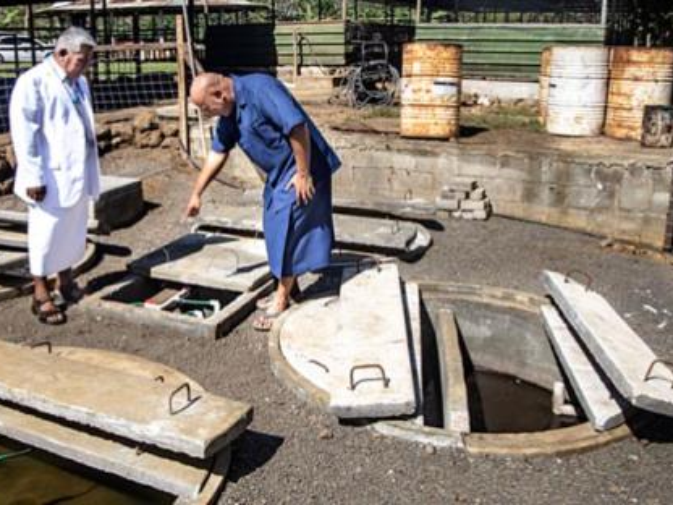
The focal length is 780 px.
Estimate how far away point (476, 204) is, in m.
8.211
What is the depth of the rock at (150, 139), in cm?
1060.9
